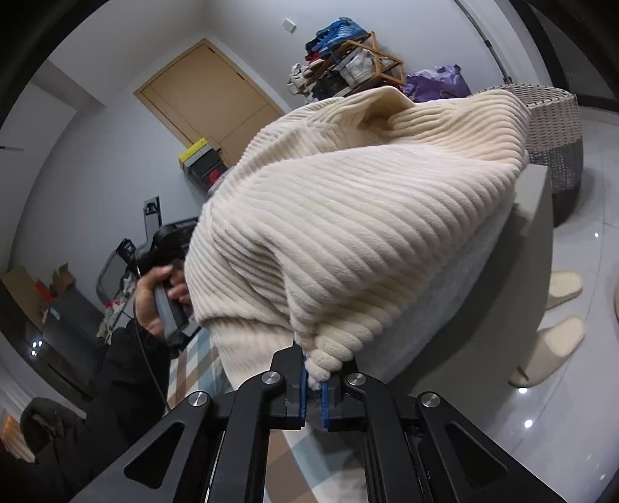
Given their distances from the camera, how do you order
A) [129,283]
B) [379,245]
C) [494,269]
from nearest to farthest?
[379,245] < [494,269] < [129,283]

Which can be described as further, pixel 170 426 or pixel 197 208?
pixel 197 208

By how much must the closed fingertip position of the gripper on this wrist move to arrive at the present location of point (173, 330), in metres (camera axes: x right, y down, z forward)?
(-0.145, 0.030, 0.073)

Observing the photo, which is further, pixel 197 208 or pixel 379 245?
pixel 197 208

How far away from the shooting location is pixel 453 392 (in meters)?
0.123

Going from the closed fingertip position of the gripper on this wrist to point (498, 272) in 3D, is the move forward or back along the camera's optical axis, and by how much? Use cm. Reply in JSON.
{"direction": "forward", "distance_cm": 2.6}

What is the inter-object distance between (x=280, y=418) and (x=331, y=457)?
0.441 ft

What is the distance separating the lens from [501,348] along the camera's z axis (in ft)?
0.389

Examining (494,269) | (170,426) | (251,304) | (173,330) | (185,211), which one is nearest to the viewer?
(170,426)

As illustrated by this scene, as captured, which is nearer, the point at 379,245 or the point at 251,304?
the point at 379,245

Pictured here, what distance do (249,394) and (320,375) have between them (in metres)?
0.027

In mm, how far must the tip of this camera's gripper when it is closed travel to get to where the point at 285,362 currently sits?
44

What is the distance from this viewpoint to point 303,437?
0.565 feet

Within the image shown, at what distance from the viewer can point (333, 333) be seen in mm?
84

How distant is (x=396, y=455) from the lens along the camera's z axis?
0.043m

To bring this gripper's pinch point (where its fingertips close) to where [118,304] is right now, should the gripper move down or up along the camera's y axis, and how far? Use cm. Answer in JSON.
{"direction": "down", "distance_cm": 25.3}

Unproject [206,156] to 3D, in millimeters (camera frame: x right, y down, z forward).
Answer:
(-744, -726, 1356)

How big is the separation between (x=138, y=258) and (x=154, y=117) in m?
1.963

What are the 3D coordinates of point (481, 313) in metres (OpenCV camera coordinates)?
(0.125, 0.037, 0.147)

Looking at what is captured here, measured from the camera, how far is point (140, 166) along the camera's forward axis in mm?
1368

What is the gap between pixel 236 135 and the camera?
64.16 inches

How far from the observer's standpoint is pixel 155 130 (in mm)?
1345

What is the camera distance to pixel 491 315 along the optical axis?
0.139 m

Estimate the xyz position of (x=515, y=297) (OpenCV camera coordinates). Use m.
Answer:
(0.150, 0.025, 0.131)

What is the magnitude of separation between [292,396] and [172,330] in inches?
7.53

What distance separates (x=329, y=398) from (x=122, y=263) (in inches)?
79.06

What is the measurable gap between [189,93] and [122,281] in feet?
5.226
